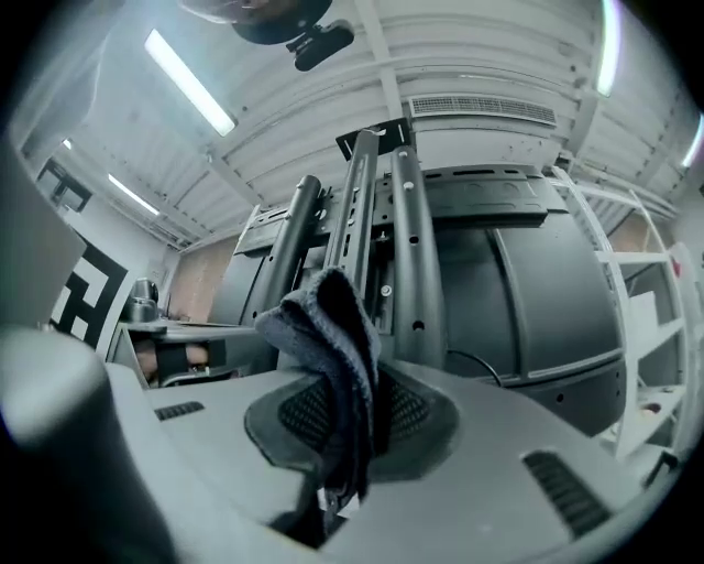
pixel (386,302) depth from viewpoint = 25 cm
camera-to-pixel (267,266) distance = 24 cm
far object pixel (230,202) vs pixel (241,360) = pixel (230,202)
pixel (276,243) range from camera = 26 cm
